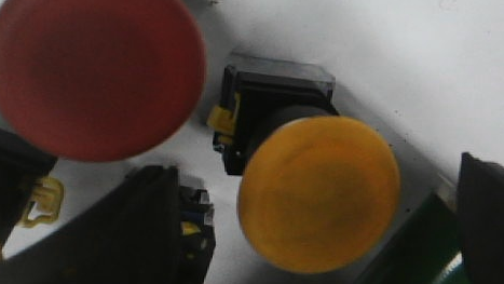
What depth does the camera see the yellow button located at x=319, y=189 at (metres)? 0.119 m
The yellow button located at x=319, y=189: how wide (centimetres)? 3.8 cm
